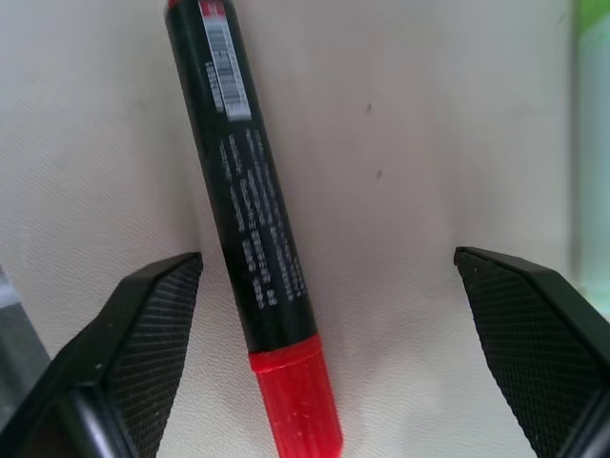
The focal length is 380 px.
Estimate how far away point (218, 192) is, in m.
0.087
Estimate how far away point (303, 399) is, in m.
0.088
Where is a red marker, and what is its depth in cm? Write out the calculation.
Pixel: (252, 229)
Endpoints: (219, 237), (288, 220)
Span in pixels = √((288 − 219)² + (237 − 220)²) = 71 px
True span ≈ 1.7 cm
Depth = focal length × true span ÷ span in pixels = 380 × 1.7 ÷ 71 = 9.1 cm
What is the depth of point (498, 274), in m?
0.080
